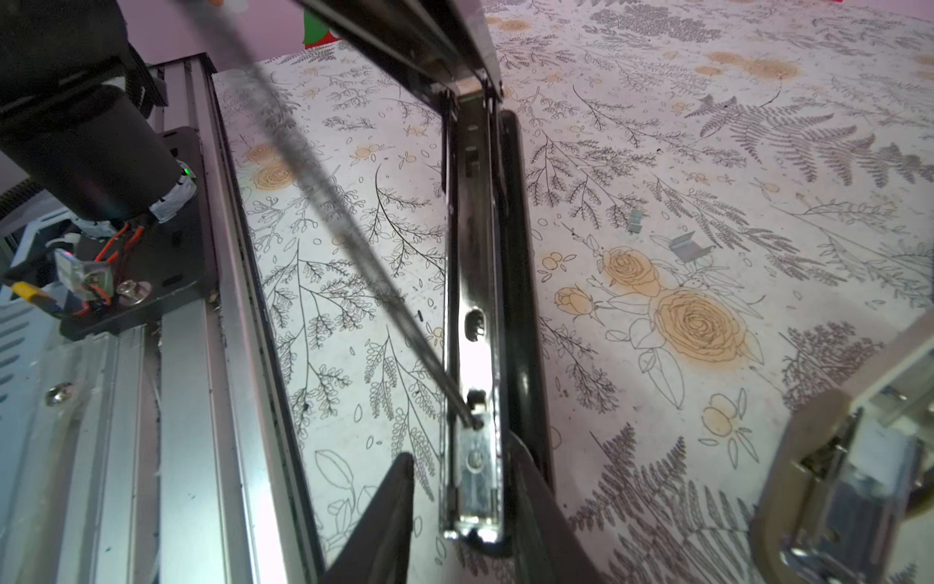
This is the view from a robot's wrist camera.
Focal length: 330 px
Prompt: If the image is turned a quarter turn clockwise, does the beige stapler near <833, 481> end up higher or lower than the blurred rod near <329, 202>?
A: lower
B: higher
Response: A

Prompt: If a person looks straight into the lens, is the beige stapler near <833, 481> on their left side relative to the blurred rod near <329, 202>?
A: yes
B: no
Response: A

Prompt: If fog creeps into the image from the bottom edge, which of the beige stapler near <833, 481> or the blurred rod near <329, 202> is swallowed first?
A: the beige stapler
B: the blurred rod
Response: A

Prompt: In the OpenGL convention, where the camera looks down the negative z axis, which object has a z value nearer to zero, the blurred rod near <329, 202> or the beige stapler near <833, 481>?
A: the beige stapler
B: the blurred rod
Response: A

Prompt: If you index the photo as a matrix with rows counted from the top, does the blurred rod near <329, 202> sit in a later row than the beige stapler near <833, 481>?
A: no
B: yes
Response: A

